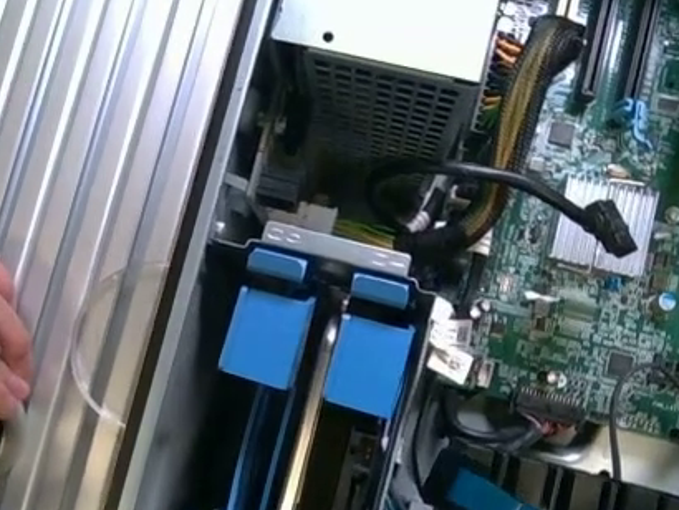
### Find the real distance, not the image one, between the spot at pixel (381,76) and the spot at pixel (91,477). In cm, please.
My estimate is 27.0 cm.

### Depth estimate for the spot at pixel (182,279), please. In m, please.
About 0.182 m.

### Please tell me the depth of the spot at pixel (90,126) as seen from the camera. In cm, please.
It's 37.8 cm away.

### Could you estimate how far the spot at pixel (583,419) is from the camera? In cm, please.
Roughly 32.0 cm from the viewpoint.

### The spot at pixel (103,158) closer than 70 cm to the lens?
Yes.

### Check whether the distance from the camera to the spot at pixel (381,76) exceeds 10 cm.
Yes.

